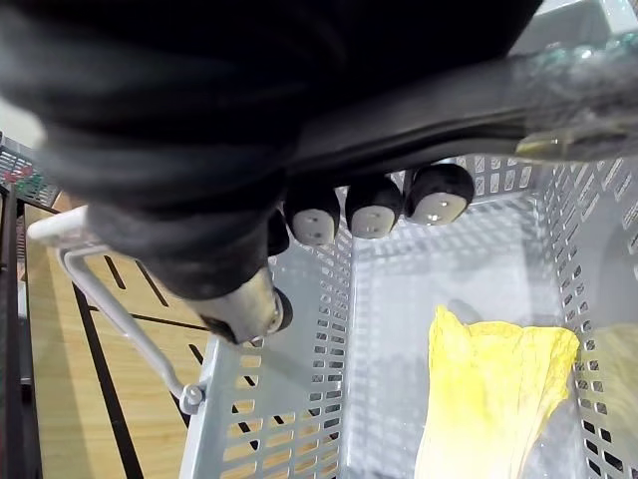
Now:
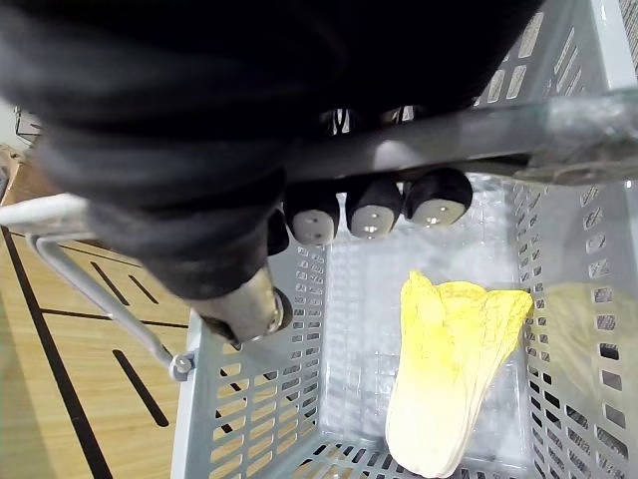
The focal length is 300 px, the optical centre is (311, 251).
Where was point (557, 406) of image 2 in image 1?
[620, 469]
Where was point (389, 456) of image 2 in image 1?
out of view
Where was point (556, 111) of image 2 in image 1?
moved
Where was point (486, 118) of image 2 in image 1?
moved
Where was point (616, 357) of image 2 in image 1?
out of view
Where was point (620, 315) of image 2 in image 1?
out of view
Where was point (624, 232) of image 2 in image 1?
out of view
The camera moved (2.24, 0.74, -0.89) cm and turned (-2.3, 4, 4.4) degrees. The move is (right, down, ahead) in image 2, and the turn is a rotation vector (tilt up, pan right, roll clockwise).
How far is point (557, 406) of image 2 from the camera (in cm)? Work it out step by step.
In image 1: (620, 469)
Lens distortion: too large to triangulate
Estimated depth ≈ 20.4 cm
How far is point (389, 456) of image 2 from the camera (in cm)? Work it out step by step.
In image 1: out of view, so can't triangulate
Estimated depth ≈ 28.6 cm
